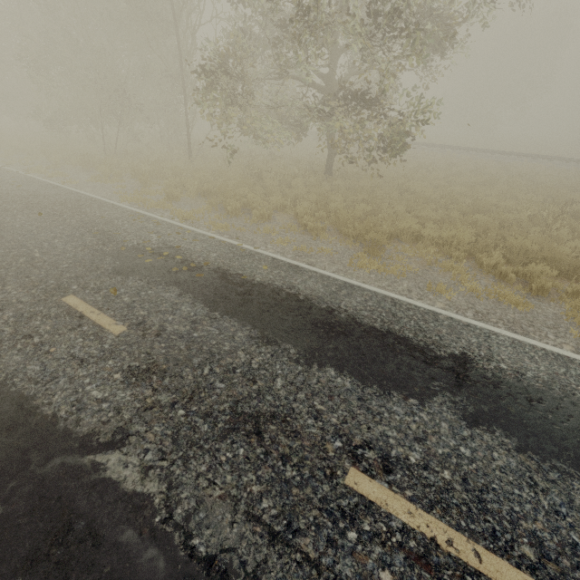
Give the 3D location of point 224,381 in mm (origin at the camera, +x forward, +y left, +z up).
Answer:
(3537, 801, -1122)

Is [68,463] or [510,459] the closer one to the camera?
[68,463]

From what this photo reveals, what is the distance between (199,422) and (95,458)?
96 cm

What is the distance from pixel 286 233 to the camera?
27.7ft

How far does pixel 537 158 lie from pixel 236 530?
31.9m

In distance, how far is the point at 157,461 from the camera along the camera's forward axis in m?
2.74

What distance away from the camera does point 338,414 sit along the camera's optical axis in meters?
3.26

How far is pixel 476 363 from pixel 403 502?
2414 millimetres

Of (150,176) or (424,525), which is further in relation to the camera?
(150,176)

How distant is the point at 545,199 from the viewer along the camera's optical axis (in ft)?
43.3

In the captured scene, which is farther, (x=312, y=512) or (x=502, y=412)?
(x=502, y=412)

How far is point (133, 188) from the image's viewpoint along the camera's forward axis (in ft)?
37.5

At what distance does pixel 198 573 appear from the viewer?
6.94 ft

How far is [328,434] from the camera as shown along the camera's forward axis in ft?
10.0

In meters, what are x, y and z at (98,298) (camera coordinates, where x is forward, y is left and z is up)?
(4.81, 3.18, -0.14)

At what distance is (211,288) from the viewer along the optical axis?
5297 millimetres

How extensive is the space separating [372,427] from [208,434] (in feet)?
5.72

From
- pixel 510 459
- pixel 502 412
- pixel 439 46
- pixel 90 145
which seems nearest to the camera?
pixel 510 459

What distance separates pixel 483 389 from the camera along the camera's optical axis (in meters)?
3.72

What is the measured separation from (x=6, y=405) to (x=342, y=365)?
12.6 ft

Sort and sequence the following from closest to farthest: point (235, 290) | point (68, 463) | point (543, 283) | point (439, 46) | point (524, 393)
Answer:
point (68, 463) < point (524, 393) < point (235, 290) < point (543, 283) < point (439, 46)

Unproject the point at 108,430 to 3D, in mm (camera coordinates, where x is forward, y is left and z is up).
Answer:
(2967, 1859, -1432)

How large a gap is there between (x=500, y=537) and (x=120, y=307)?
17.3 ft
